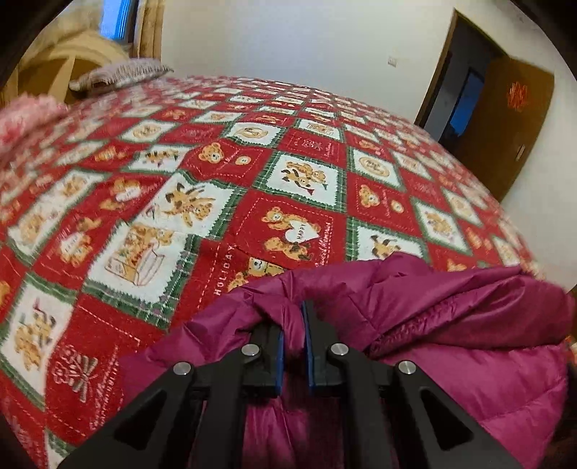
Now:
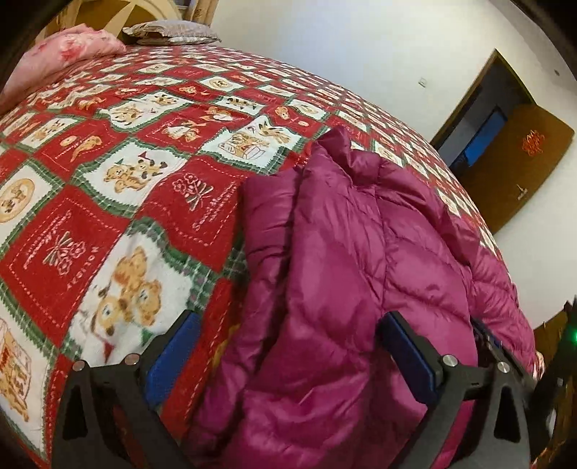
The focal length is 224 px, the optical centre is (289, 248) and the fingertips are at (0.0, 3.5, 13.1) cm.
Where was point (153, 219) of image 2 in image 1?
[51, 432]
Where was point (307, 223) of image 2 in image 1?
out of view
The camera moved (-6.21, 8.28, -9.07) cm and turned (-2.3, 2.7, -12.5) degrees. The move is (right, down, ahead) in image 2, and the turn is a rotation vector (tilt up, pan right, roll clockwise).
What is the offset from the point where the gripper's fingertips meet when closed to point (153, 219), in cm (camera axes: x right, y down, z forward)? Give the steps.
Match in image 1: (51, 432)
Lens distortion: too large to triangulate
Depth ≈ 11.6 cm
Right of the camera ≈ -8.3 cm
Down from the camera ≈ -1.7 cm
From the fingertips = (right, down, depth) − fingertips = (-8.3, -1.7, 11.6) − (0.0, 3.5, 13.1) = (-8.3, -5.2, -1.5) cm
Between the fingers? no
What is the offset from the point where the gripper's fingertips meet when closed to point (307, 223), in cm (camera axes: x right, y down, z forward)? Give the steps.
Match in image 1: out of view, so can't triangulate
Depth ≈ 11.2 cm
Right of the camera = (x − centre x) × depth ÷ focal length = (307 − 289) × 11.2 ÷ 224 = 0.9 cm
Down from the camera = (y − centre y) × depth ÷ focal length = (223 − 248) × 11.2 ÷ 224 = -1.2 cm
From the fingertips = (right, down, depth) − fingertips = (0.9, -1.2, 11.2) − (0.0, 3.5, 13.1) = (0.9, -4.7, -1.9) cm
Between the fingers? no
